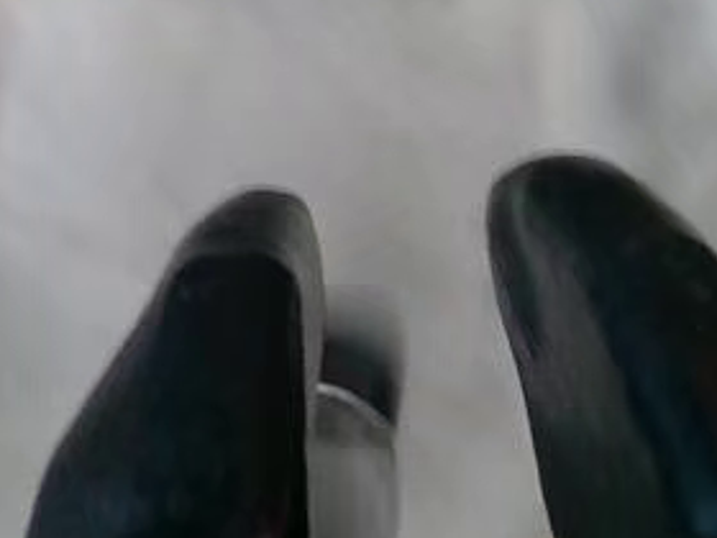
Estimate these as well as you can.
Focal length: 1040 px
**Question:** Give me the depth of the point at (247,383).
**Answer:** 0.065 metres

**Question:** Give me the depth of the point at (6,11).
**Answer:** 0.625 metres

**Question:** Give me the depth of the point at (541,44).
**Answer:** 0.653 metres

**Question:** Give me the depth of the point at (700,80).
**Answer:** 0.662 metres

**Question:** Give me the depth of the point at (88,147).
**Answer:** 0.629 metres

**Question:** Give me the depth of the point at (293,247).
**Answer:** 0.079 metres

